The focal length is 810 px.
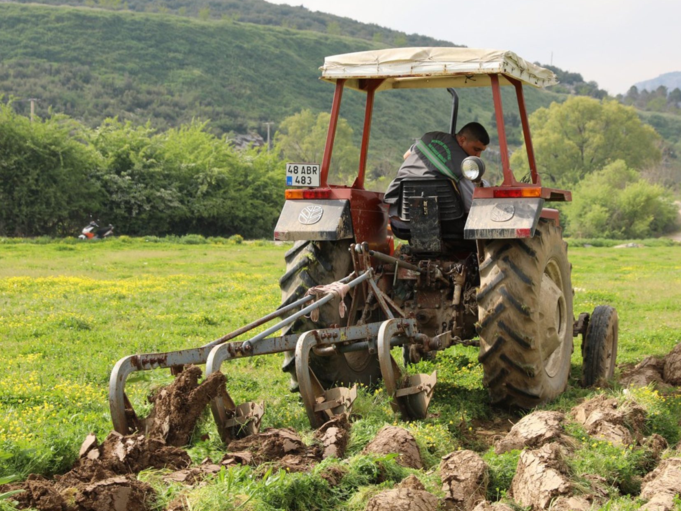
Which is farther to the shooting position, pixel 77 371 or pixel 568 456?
pixel 77 371

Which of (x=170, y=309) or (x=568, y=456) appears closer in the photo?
(x=568, y=456)

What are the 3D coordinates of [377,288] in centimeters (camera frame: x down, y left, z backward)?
(27, -30, -657)

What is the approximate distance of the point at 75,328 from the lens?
10.5 metres

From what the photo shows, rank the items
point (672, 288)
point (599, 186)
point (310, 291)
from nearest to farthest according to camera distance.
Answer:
point (310, 291) → point (672, 288) → point (599, 186)

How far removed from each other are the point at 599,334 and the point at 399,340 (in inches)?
109

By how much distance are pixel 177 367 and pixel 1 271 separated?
1349cm

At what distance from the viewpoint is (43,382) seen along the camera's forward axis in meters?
7.49

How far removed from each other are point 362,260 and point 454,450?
6.39 feet

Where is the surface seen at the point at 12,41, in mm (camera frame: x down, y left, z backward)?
(-17821, 27164, -69248)

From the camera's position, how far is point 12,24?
72.8 metres

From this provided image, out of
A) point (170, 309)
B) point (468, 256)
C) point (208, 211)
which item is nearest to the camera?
point (468, 256)

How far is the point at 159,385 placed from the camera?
6.48 metres

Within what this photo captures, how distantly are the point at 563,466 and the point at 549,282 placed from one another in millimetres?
2808

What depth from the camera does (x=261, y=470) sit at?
4.76 meters

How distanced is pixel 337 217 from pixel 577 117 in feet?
190

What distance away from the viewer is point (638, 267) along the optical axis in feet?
77.3

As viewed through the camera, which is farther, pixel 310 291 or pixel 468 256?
pixel 468 256

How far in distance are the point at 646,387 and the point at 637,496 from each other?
85.3 inches

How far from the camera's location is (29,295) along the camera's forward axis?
13568 mm

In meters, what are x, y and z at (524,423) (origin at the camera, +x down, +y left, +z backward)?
(1.19, -1.31, -5.74)

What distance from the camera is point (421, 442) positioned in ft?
17.9

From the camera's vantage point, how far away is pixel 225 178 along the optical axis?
114ft
